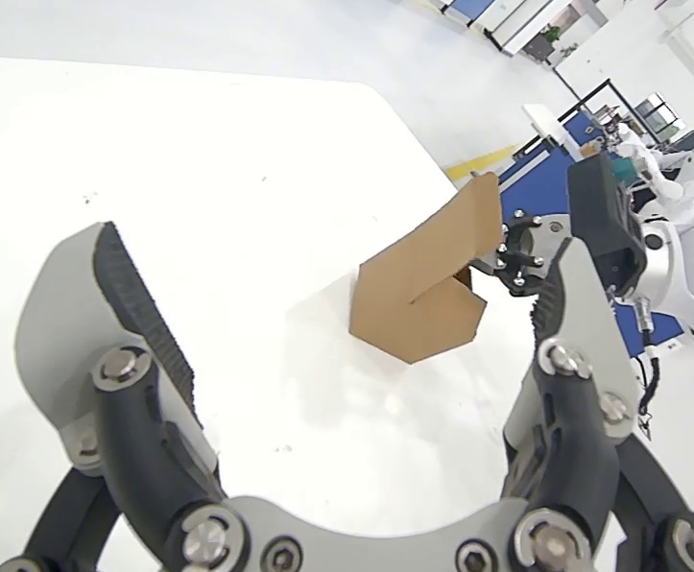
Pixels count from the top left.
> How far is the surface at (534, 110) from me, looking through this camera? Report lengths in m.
About 2.183 m
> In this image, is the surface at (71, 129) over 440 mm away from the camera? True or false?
False
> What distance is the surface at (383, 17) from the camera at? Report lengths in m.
About 3.761 m
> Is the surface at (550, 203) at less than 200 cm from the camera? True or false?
True
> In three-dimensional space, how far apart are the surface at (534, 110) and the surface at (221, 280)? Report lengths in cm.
About 226.9 cm
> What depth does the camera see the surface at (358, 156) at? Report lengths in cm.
About 62.3 cm
